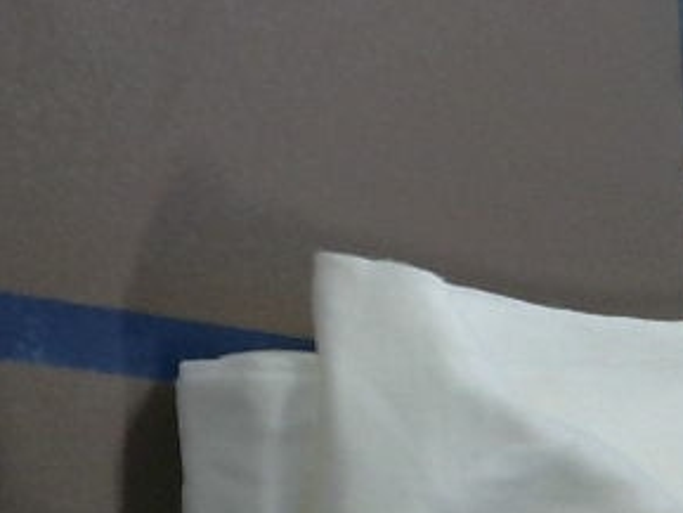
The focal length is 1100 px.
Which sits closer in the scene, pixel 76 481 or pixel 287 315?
pixel 76 481

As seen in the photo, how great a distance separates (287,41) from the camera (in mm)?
198

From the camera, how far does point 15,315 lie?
160mm

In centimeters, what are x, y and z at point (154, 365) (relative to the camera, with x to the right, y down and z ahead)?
(-3.0, 1.7, 17.4)

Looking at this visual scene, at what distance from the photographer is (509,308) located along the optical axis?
0.722ft

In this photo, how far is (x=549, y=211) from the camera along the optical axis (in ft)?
0.781

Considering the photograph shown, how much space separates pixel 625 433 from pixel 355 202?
0.076 m

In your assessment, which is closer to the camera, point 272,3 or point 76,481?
point 76,481

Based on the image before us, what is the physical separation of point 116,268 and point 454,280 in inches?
2.90

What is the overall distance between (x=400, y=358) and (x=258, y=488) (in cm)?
3.1

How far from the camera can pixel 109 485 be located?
0.167 meters

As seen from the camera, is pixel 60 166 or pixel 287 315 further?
pixel 287 315

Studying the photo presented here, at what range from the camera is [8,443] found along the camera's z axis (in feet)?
0.516

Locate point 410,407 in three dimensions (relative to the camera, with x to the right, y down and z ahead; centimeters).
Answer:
(1.1, 2.4, 18.3)

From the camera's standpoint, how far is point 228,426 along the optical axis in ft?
0.569

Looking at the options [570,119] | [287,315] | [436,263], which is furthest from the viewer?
[570,119]

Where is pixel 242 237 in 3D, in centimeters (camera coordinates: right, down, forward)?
(-1.7, -0.3, 18.7)

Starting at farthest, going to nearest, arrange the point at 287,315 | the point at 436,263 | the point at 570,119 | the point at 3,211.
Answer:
the point at 570,119
the point at 436,263
the point at 287,315
the point at 3,211

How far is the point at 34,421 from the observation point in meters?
0.160

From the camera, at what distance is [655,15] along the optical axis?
0.889 feet

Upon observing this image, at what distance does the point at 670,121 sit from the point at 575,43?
3.5 cm

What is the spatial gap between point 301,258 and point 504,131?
0.200 feet

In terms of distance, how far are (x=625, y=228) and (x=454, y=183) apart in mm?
52
